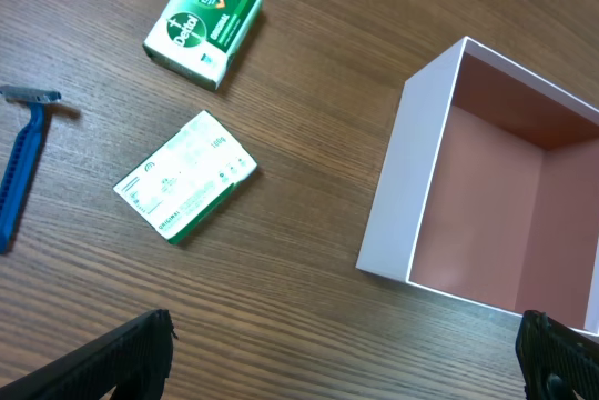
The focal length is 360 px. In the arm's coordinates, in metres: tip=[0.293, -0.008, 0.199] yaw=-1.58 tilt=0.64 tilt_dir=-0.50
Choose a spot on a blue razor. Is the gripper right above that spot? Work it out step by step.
Blue razor: pixel (37, 98)
Spot straight below the gripper: (259, 265)
Offset right in the picture ~ -0.149 m
Offset up in the picture ~ 0.112 m
Picture right, in the arm's axes = (cos(yaw), sin(yaw)) = (cos(-1.58), sin(-1.58)) = (-0.009, -1.000)
Picture up, in the arm's axes = (-sin(yaw), cos(yaw)) = (1.000, -0.009)
Move = offset right * picture right + offset up * picture up = -0.149 * (-0.009, -1.000) + 0.112 * (1.000, -0.009) = (0.113, 0.148) m
New position = tip + move = (0.293, -0.008) + (0.113, 0.148) = (0.406, 0.140) m
Distance to move = sqrt(0.113**2 + 0.148**2) = 0.186 m
Lined up (within 0.02 m)? 0.186 >= 0.02, so no
